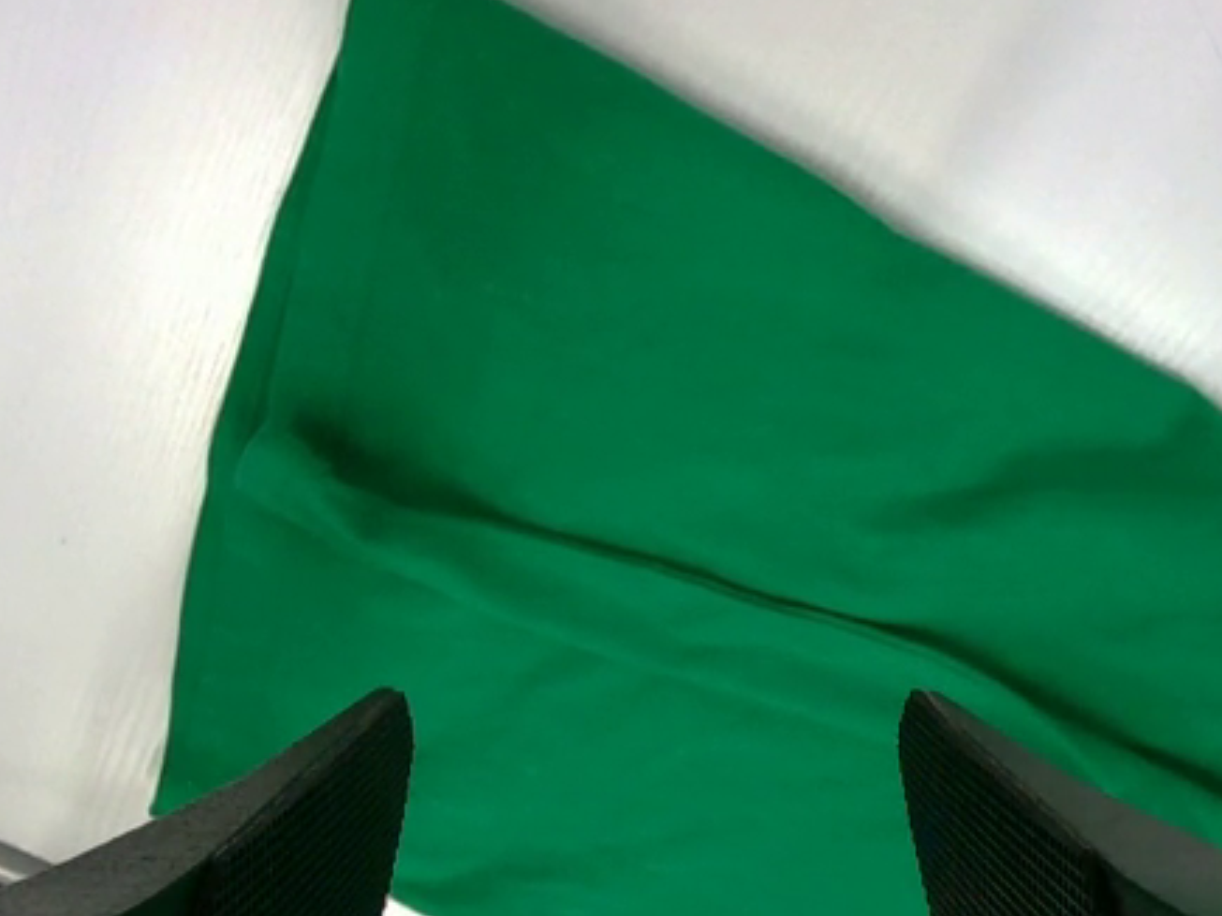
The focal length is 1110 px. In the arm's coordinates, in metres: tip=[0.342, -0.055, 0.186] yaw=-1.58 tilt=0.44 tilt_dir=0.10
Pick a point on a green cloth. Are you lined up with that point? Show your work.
Green cloth: pixel (622, 450)
Spot straight below the gripper: (688, 389)
Gap right in the picture ≈ -0.019 m
Gap up in the picture ≈ -0.018 m
Picture right, in the arm's axes = (cos(yaw), sin(yaw)) = (cos(-1.58), sin(-1.58)) = (-0.009, -1.000)
Picture up, in the arm's axes = (-sin(yaw), cos(yaw)) = (1.000, -0.009)
Move = gap right × picture right + gap up × picture up = -0.019 × (-0.009, -1.000) + (-0.018) × (1.000, -0.009) = (-0.018, 0.019) m
New position = tip + move = (0.342, -0.055) + (-0.018, 0.019) = (0.324, -0.036) m
Distance to move = √((-0.018)² + 0.019²) = 0.026 m
Lined up (within 0.02 m)? 0.026 ≥ 0.02, so no
